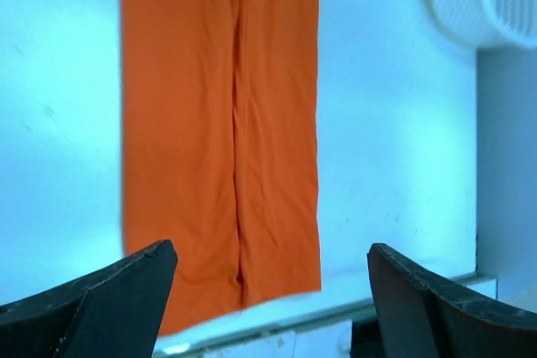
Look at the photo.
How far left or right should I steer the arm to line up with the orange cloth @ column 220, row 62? 5.6cm to the left
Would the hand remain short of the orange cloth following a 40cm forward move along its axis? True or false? false
